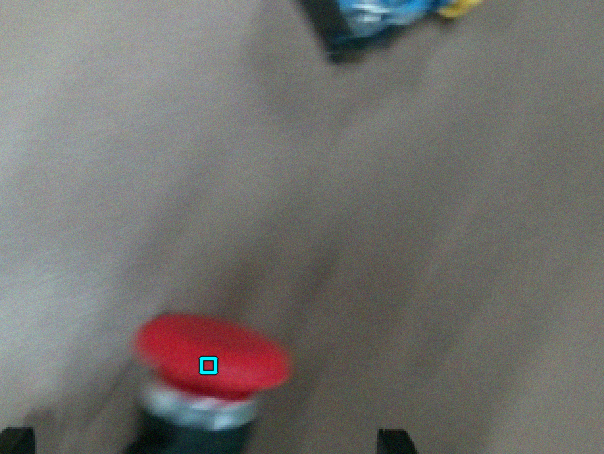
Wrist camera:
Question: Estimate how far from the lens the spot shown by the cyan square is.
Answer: I'd estimate 5.1 in.

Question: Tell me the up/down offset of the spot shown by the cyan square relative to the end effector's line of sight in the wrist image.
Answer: Offset is 1.3 in up.

